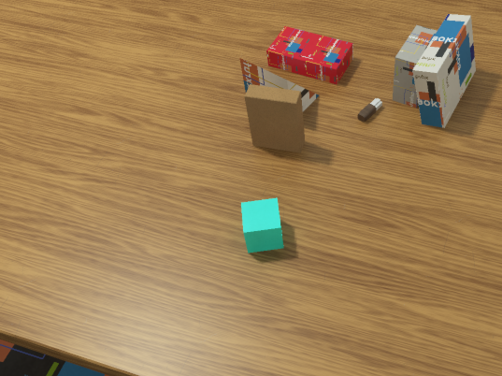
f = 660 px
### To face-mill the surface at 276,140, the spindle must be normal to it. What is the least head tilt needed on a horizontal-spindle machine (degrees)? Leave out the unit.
0

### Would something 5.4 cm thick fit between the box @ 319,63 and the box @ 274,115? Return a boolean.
true

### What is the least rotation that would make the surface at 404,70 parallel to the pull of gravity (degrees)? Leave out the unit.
0

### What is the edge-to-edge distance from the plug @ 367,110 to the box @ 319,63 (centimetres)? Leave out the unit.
6.5

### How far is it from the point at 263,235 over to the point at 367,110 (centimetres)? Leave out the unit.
25.0

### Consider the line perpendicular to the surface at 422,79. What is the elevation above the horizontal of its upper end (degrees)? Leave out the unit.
0

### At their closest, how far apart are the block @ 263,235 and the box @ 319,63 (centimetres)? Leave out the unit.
24.5

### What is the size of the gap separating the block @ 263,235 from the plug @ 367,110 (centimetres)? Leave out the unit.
19.1

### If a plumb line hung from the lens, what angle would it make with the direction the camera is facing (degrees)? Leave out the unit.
39

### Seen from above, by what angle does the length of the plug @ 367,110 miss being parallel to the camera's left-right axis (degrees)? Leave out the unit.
46

